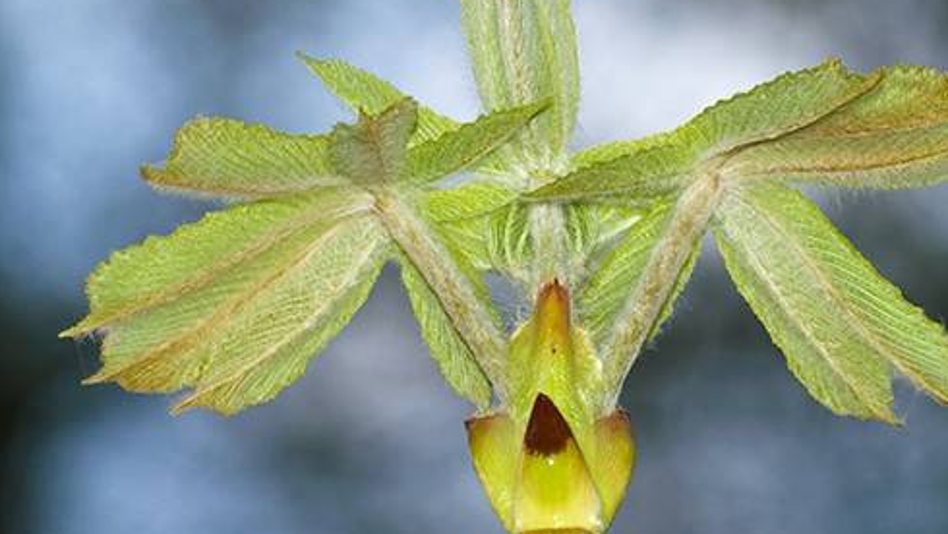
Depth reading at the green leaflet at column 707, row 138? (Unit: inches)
7.3 inches
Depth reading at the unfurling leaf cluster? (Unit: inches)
7.6 inches
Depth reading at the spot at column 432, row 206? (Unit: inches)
7.7 inches
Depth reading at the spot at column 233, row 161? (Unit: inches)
7.2 inches
